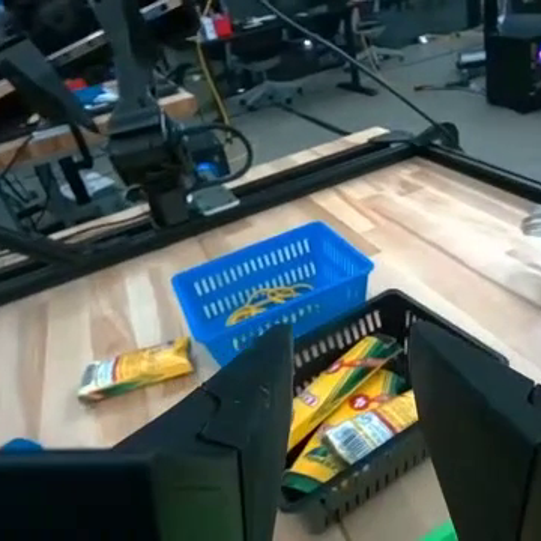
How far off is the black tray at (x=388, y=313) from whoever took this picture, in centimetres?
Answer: 36.8 centimetres
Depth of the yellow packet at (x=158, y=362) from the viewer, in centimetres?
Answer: 40.5 centimetres
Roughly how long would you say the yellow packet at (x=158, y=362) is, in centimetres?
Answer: 9.0 centimetres
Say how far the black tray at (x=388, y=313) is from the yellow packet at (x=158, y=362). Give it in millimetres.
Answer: 193 millimetres
